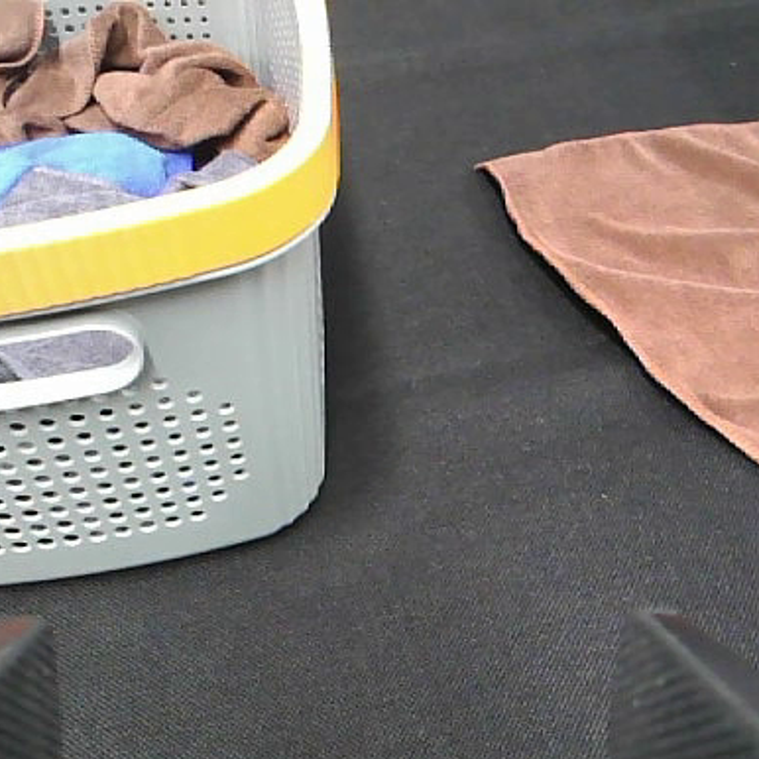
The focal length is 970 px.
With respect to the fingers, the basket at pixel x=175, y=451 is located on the left.
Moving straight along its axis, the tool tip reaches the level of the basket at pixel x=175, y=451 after 22.7 cm.
